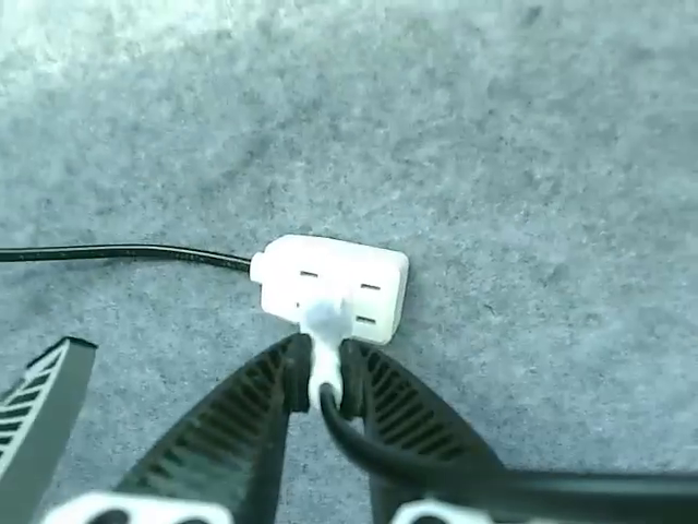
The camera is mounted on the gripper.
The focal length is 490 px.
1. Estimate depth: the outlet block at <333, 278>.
161 mm.
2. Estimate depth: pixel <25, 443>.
126 mm.
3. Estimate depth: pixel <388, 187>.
174 mm.
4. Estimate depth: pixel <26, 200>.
195 mm.
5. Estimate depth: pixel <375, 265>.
160 mm.
